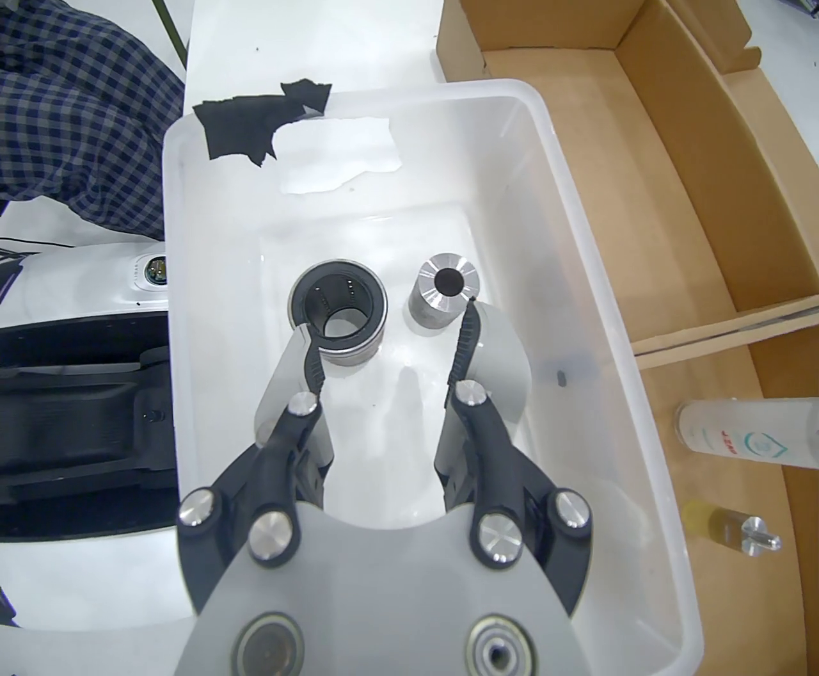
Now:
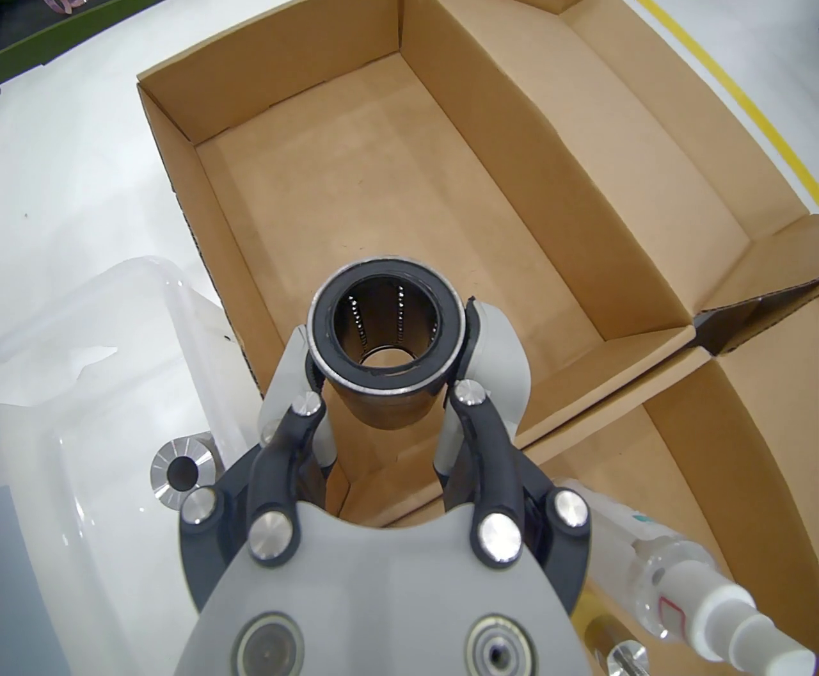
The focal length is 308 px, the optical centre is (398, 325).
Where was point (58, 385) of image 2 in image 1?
[322, 182]
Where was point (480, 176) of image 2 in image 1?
[665, 161]
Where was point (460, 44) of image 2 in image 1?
[689, 59]
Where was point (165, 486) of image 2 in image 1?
[432, 291]
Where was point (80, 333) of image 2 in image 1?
[407, 132]
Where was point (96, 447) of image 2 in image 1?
[300, 262]
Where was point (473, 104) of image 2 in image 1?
[681, 105]
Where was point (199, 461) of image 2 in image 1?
[466, 274]
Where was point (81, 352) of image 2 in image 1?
[381, 154]
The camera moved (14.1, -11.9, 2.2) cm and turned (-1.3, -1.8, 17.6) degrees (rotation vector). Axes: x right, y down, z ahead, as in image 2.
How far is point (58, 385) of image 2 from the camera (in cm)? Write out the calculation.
Match in image 1: (322, 182)
Lens distortion: too large to triangulate
Depth by eye ≈ 17.8 cm
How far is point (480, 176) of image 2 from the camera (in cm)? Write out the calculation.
Match in image 1: (665, 161)
Lens distortion: too large to triangulate
Depth by eye ≈ 23.7 cm
